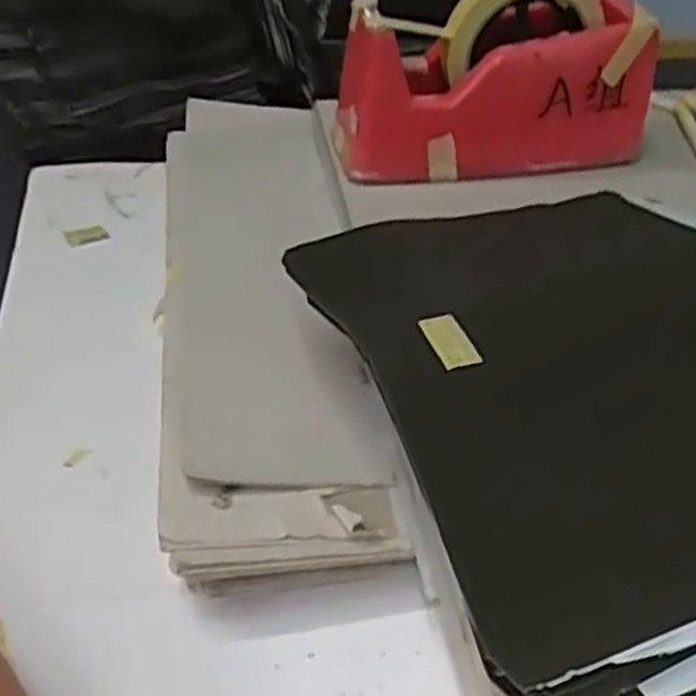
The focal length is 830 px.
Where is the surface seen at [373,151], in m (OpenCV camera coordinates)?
(0.016, -0.122, 0.513)

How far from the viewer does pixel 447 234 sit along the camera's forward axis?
0.424 m

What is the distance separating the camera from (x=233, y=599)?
0.378 m

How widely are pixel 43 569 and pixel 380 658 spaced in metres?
0.168

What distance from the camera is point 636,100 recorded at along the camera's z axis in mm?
530

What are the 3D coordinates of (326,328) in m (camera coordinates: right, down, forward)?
(-0.011, -0.010, 0.436)

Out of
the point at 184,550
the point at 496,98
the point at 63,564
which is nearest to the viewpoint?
the point at 184,550

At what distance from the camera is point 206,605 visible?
0.377 m

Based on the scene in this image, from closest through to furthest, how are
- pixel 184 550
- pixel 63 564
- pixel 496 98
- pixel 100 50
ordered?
pixel 184 550
pixel 63 564
pixel 496 98
pixel 100 50

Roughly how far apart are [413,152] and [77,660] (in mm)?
334

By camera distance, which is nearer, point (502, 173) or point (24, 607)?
point (24, 607)

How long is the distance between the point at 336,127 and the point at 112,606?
32.2cm

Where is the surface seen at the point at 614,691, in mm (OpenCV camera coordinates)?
(91, 116, 283)

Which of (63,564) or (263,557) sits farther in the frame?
(63,564)

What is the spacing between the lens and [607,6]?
507mm

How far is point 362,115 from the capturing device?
0.509 metres

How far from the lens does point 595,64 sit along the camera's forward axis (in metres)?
0.499

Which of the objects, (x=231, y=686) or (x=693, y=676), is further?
(x=231, y=686)

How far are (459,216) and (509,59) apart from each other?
0.371 feet

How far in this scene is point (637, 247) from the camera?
1.351 feet

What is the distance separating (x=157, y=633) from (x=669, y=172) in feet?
1.360

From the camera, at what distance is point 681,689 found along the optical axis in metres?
0.291

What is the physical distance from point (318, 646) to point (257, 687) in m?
0.031
